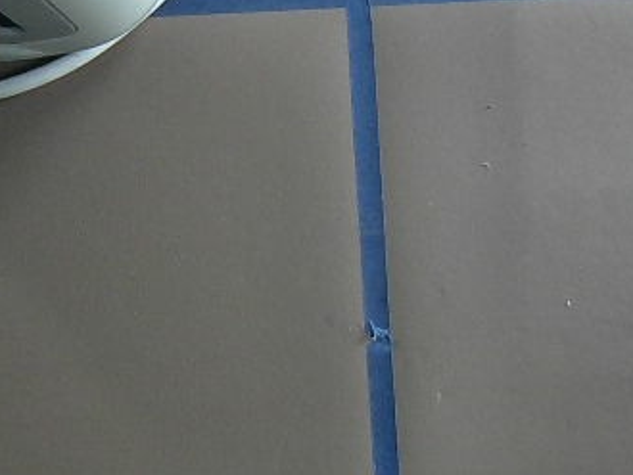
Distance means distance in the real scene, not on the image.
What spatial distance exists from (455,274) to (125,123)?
0.141 metres

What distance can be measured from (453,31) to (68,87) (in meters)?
0.150

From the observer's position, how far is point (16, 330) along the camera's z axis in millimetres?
347

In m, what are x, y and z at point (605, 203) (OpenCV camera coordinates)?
(0.114, -0.013, 0.350)

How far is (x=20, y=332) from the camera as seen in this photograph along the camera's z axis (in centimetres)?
34.7

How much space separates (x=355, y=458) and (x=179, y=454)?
0.069m

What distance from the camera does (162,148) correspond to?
0.348 meters

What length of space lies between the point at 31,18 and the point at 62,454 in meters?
0.168

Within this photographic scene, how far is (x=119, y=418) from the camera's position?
1.140ft

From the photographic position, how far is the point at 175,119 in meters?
0.348

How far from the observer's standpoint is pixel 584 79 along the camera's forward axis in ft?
1.149

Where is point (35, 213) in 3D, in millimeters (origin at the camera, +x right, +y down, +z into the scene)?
(-108, -9, 347)

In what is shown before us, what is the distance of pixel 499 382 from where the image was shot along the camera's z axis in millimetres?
349

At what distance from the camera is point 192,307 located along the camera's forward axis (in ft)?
1.142

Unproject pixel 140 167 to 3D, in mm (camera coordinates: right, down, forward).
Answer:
(-67, -27, 348)

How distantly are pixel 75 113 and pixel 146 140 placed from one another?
29mm

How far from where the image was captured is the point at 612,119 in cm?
35.0

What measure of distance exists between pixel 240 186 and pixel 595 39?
0.151 metres
